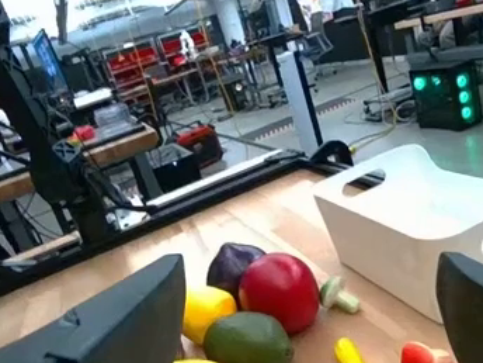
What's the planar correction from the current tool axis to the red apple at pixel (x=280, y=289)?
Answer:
Left by 0.002 m, then down by 0.147 m.
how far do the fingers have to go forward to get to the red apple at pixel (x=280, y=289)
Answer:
Around 0.230 m.
